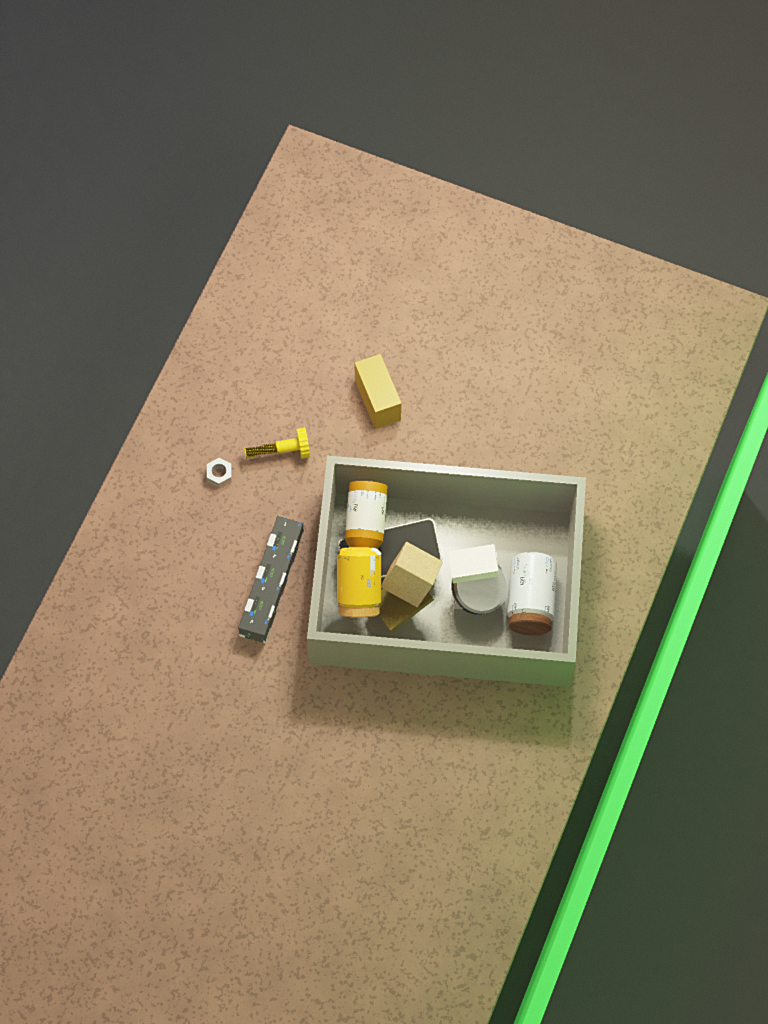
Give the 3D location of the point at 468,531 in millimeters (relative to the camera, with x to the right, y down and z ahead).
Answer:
(134, 31, 3159)

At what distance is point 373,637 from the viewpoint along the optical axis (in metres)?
2.965

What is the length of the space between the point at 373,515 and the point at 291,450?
22.4 centimetres

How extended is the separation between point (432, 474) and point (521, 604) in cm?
24.4

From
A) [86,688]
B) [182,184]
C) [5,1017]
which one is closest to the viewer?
[5,1017]

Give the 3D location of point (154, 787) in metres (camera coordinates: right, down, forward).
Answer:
(-0.345, 0.414, 2.997)

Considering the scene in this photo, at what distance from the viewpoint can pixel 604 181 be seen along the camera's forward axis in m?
4.250

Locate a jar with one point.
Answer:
[358,582]

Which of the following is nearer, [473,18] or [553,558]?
[553,558]

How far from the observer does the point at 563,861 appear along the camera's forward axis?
3682mm

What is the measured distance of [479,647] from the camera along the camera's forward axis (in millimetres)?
2961

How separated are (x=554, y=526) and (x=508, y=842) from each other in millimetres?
515

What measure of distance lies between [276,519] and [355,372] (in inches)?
11.29

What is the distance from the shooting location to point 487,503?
316.5 centimetres

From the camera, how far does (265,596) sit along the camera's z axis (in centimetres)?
307.6

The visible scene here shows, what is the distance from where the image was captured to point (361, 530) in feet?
9.950

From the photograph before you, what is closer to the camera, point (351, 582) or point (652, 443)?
point (351, 582)

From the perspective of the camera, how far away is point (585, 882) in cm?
255.2
